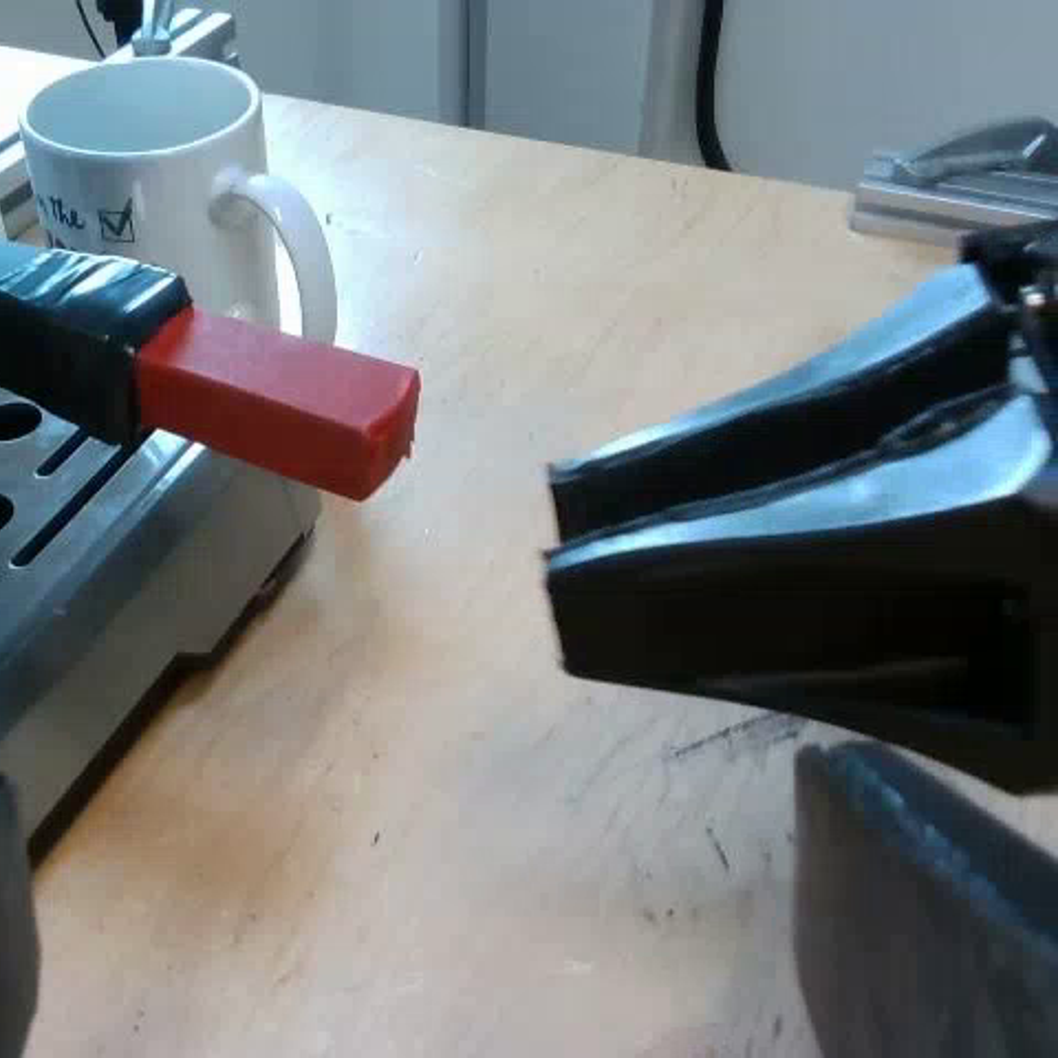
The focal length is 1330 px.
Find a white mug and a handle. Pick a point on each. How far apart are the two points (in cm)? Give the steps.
White mug: pixel (120, 186), depth ~ 42.7 cm
Handle: pixel (267, 192), depth ~ 42.9 cm
Gap in the image plane ~ 4.7 cm
Depth gap = 42.9 - 42.7 = 0.2 cm
Straight-line distance = sqrt(gap in the image plane**2 + depth gap**2) = sqrt(4.7**2 + 0.2**2) = 4.7 cm
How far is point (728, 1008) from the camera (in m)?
0.302
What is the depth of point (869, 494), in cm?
18.1
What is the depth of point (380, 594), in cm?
40.5
